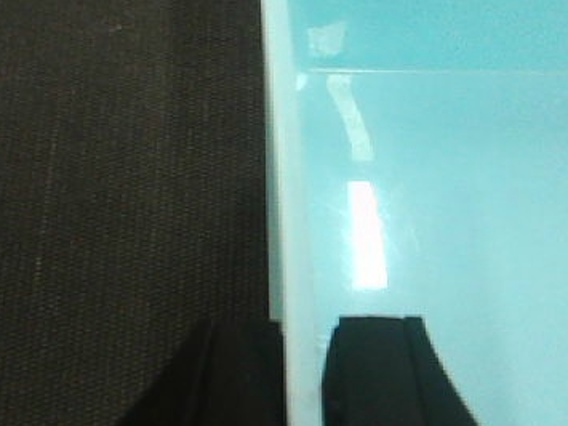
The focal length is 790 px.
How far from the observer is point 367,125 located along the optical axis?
0.24 metres

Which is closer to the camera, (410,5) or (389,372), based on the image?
(389,372)

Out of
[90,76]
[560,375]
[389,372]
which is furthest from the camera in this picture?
[90,76]

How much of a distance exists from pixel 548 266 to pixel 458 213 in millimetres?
28

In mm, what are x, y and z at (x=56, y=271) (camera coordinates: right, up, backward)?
(-67, -17, -237)

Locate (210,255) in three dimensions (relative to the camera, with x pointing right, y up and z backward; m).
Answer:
(-0.022, -0.013, -0.241)

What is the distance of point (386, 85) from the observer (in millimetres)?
242

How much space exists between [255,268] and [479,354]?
6.9 centimetres

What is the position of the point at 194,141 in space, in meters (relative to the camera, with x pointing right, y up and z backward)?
(-0.029, 0.023, -0.251)

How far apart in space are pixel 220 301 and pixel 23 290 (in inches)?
2.26

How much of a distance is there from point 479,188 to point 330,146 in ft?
0.15

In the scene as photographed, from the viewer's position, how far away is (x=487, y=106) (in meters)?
0.24

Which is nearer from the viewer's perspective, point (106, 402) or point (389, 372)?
point (389, 372)

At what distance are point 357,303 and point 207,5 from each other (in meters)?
0.12

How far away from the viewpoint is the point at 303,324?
0.325 ft

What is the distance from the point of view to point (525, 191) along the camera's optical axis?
22.9 cm

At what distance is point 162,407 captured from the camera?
0.09 metres

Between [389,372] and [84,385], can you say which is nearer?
[389,372]

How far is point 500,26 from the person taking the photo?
22.5 cm

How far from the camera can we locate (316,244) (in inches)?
9.04

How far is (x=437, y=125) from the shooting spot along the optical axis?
236 millimetres

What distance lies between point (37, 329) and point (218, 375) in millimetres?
151

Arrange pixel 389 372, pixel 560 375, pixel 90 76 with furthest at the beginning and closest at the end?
1. pixel 90 76
2. pixel 560 375
3. pixel 389 372
